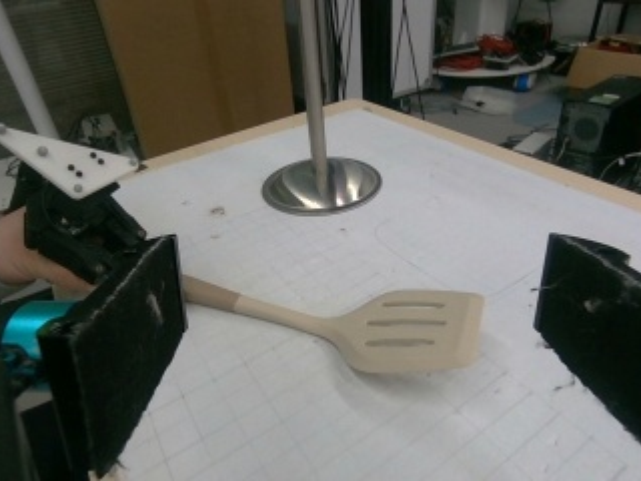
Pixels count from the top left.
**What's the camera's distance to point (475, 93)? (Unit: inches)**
110.8 inches

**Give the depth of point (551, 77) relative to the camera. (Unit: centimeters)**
306.1 centimeters

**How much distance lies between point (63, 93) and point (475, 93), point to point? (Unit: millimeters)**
2465 millimeters

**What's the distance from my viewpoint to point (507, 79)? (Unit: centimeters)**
294.7 centimeters

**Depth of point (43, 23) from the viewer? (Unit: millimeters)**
2183 millimeters

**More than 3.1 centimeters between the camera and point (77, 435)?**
Yes

